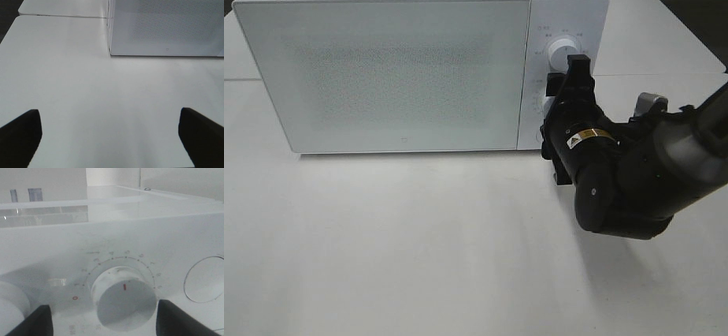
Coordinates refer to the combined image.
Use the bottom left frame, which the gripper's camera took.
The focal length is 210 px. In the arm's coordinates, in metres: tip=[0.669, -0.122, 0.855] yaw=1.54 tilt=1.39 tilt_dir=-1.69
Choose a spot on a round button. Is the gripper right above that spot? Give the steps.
Round button: at (208, 279)
Where the gripper would land: (99, 317)
Error right in the picture ≈ -0.014 m, after correcting for the viewing angle (in raw pixels, the point is right of the landing spot)
Error up in the picture ≈ 0.014 m
Picture right, in the arm's axes = (cos(yaw), sin(yaw)) = (cos(1.54), sin(1.54)) = (0.031, 1.000)
Picture up, in the arm's axes = (-sin(yaw), cos(yaw)) = (-1.000, 0.031)
Move = error right × picture right + error up × picture up = -0.014 × (0.031, 1.000) + 0.014 × (-1.000, 0.031) = (-0.014, -0.014) m
New position = tip + move = (0.669, -0.122) + (-0.014, -0.014) = (0.655, -0.136) m
Length of the move = √((-0.014)² + (-0.014)²) = 0.01980 m
Lined up (within 0.02 m)? 0.01980 < 0.02, so yes
